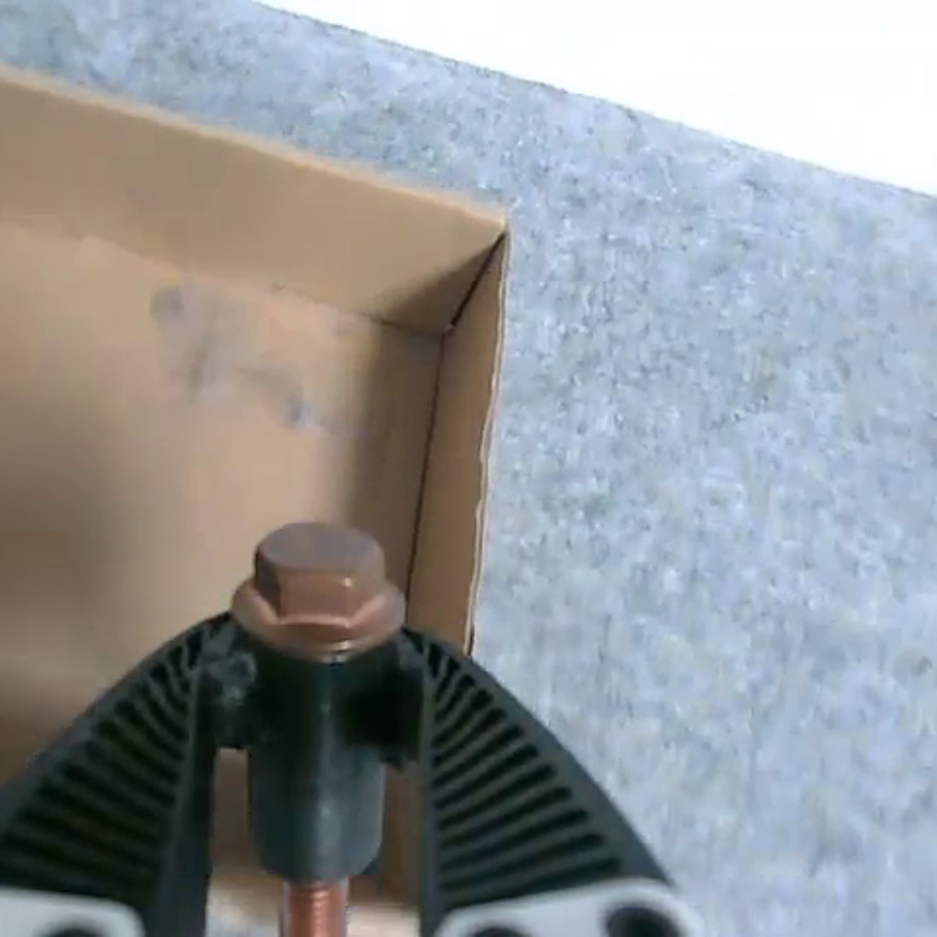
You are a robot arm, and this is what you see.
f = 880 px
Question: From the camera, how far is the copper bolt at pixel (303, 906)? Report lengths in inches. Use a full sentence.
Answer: The depth of the copper bolt at pixel (303, 906) is 4.8 in.

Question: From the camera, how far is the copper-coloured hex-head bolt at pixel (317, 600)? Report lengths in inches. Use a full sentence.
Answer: The depth of the copper-coloured hex-head bolt at pixel (317, 600) is 4.0 in.

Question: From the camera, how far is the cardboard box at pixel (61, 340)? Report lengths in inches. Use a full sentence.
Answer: The depth of the cardboard box at pixel (61, 340) is 9.2 in.

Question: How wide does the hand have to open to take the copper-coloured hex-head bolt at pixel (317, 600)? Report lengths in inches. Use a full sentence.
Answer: The copper-coloured hex-head bolt at pixel (317, 600) is approximately 0.8 in in width.

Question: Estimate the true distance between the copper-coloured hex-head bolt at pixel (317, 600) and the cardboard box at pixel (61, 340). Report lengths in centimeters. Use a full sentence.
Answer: A straight line from the copper-coloured hex-head bolt at pixel (317, 600) to the cardboard box at pixel (61, 340) would be 16.1 cm long.

